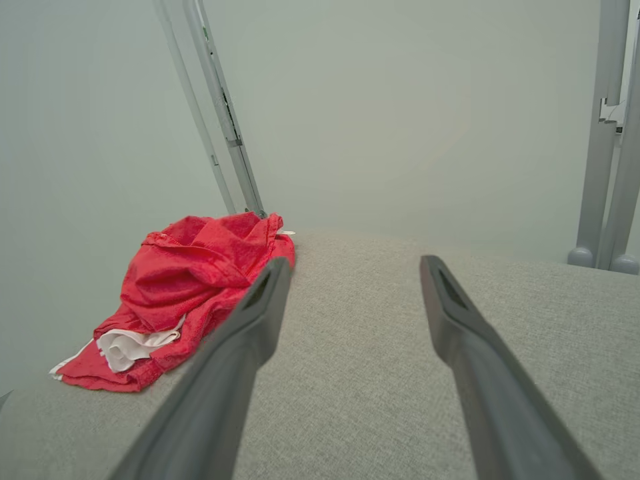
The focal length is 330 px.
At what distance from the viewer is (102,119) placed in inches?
34.76

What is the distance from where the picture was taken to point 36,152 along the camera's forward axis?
801mm

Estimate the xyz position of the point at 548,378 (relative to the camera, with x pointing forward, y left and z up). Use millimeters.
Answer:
(223, -164, -100)

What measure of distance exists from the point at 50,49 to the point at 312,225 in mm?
797

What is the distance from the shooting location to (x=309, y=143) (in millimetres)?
950

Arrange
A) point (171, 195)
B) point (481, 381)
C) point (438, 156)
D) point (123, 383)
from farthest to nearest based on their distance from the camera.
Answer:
point (171, 195), point (438, 156), point (123, 383), point (481, 381)

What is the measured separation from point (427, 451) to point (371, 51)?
744 millimetres

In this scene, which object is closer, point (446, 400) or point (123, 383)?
point (446, 400)

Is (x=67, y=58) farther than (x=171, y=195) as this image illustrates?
No

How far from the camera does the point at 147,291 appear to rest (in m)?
0.367

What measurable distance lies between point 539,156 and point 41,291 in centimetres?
117.1

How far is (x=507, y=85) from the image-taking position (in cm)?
55.6

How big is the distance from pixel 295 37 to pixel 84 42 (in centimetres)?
52.2

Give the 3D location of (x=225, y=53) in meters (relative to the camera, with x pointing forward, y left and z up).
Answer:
(1.027, 0.292, 0.580)

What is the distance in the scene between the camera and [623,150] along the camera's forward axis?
1.568 ft

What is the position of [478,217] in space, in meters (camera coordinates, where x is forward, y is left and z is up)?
(0.696, -0.348, 0.051)

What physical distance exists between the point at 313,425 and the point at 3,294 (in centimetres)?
93.0

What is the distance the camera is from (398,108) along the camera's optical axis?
2.352 feet

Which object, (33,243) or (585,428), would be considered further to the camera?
(33,243)

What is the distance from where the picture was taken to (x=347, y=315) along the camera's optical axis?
341 mm

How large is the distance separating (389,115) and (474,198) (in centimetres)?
26.8

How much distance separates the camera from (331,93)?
0.825 meters

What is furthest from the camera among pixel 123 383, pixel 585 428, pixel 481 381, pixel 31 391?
pixel 31 391
